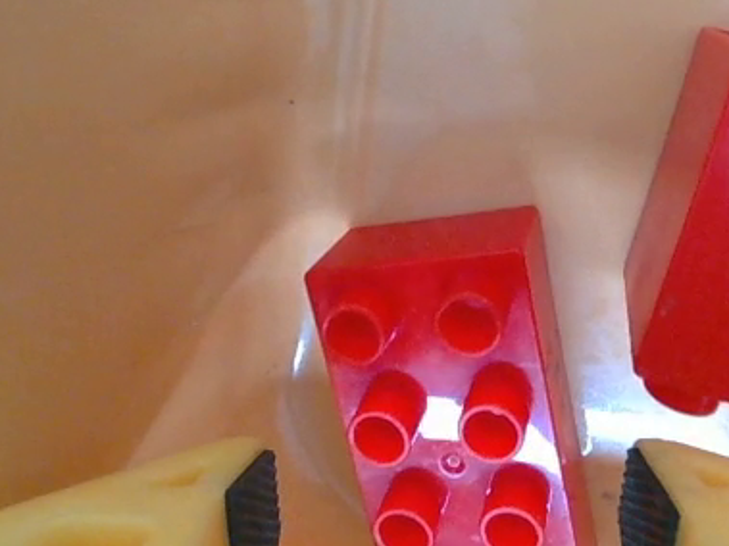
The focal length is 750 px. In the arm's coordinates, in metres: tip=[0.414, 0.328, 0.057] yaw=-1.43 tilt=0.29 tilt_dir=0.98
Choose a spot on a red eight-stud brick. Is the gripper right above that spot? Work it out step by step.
Red eight-stud brick: at (449, 391)
Where the gripper would land: (463, 432)
Error right in the picture ≈ -0.002 m
Error up in the picture ≈ 0.004 m
Picture right, in the arm's axes = (cos(yaw), sin(yaw)) = (cos(-1.43), sin(-1.43)) = (0.140, -0.990)
Picture up, in the arm's axes = (-sin(yaw), cos(yaw)) = (0.990, 0.140)
Move = error right × picture right + error up × picture up = -0.002 × (0.140, -0.990) + 0.004 × (0.990, 0.140) = (0.004, 0.003) m
New position = tip + move = (0.414, 0.328) + (0.004, 0.003) = (0.418, 0.331) m
Distance to move = √(0.004² + 0.003²) = 0.005 m
Lined up (within 0.02 m)? 0.005 < 0.02, so yes
